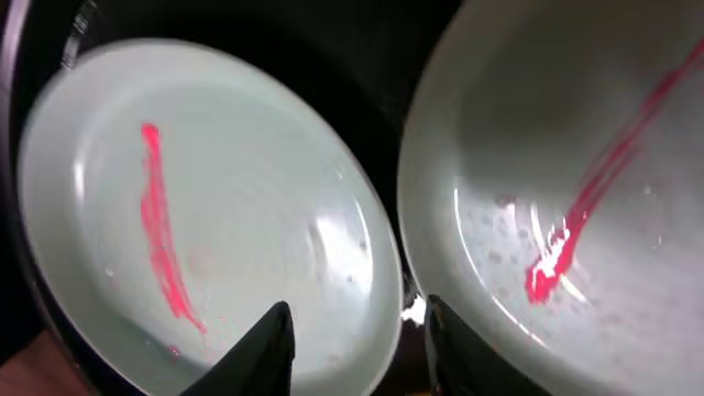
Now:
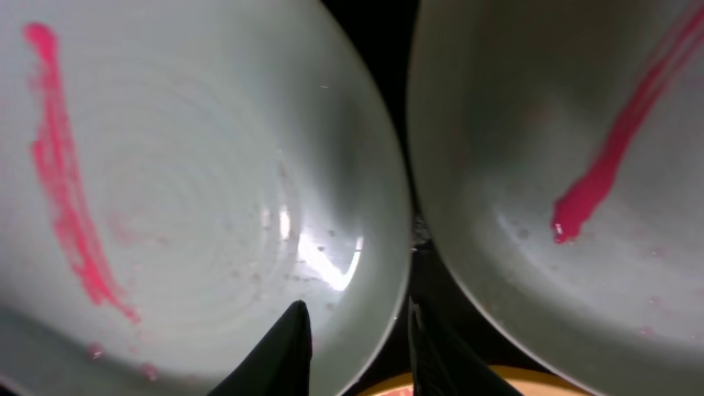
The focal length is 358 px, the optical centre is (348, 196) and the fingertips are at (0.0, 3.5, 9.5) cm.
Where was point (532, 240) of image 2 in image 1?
[511, 299]
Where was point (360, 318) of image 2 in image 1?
[371, 349]
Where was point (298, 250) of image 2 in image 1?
[324, 290]
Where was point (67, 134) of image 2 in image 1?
[163, 197]
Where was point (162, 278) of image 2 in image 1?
[223, 302]
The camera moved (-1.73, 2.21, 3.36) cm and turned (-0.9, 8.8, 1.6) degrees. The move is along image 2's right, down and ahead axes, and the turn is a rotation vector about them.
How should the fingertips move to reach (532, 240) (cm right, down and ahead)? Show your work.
Match in image 1: (511, 299)
Lens distortion: small
Without the rotation = (511, 299) rotated by (0.9, -8.8, -1.6) degrees = (450, 284)
Shift in x = 450 - 532 = -82 px
Pixels from centre = 450 - 348 = 102 px
Depth = (focal length * move right - pixels from centre * move ahead) / shift = (358 * (-1.73) - 102 * 3.36) / (-82) = (-619.34 - 342.72) / (-82) = -962.06 / (-82) = 11.7 cm
Right of the camera = (x - centre x) * depth / focal length = (532 - 348) * 11.7 / 358 = 6.0 cm
Down from the camera = (y - centre y) * depth / focal length = (240 - 196) * 11.7 / 358 = 1.4 cm
From the fingertips = (right, down, depth) - fingertips = (6.0, 1.4, 11.7) - (0.0, 3.5, 9.5) = (6.0, -2.1, 2.2) cm
Between the fingers? no
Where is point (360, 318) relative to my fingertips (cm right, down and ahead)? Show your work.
Match in image 1: (371, 349)
Lens distortion: small
Without the rotation = (371, 349) rotated by (0.9, -8.8, -1.6) degrees = (320, 343)
Shift in x = 320 - 360 = -40 px
Pixels from centre = 320 - 348 = -28 px
Depth = (focal length * move right - pixels from centre * move ahead) / shift = (358 * (-1.73) - (-28) * 3.36) / (-40) = (-619.34 - (-94.08)) / (-40) = -525.26 / (-40) = 13.1 cm
Right of the camera = (x - centre x) * depth / focal length = (360 - 348) * 13.1 / 358 = 0.4 cm
Down from the camera = (y - centre y) * depth / focal length = (318 - 196) * 13.1 / 358 = 4.5 cm
From the fingertips = (right, down, depth) - fingertips = (0.4, 4.5, 13.1) - (0.0, 3.5, 9.5) = (0.4, 1.0, 3.6) cm
Between the fingers? no
